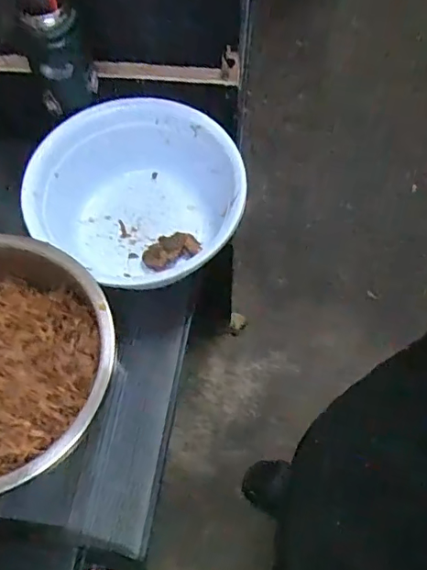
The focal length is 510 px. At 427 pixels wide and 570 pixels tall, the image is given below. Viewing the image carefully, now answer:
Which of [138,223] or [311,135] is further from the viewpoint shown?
[311,135]

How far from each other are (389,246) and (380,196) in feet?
0.440

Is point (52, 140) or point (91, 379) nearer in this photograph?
point (91, 379)

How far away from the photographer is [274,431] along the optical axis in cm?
127.5

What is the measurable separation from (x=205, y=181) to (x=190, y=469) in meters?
0.790

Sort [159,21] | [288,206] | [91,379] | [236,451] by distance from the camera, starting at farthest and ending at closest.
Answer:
[288,206] → [236,451] → [159,21] → [91,379]

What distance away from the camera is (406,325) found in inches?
53.42

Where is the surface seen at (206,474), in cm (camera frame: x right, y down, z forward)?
(-1.6, 46.3, 121.4)

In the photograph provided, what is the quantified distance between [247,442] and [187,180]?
778 mm

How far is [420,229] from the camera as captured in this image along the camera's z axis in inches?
54.12

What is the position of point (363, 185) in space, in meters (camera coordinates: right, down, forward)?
(0.400, -0.259, 1.409)

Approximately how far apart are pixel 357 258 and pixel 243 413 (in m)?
0.521

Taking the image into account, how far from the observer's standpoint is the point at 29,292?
0.596 m

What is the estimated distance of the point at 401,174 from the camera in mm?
1419

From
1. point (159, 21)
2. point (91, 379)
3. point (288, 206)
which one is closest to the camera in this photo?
point (91, 379)

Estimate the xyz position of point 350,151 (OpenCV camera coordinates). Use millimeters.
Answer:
(367, -349, 1425)

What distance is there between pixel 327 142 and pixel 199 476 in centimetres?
93.1

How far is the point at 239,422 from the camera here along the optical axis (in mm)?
1294

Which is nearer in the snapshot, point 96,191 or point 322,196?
point 96,191

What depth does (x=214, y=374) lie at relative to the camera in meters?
1.359

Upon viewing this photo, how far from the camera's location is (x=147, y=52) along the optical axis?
0.685 m

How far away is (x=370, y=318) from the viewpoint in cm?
138.6

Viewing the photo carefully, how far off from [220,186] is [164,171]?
9.6 centimetres
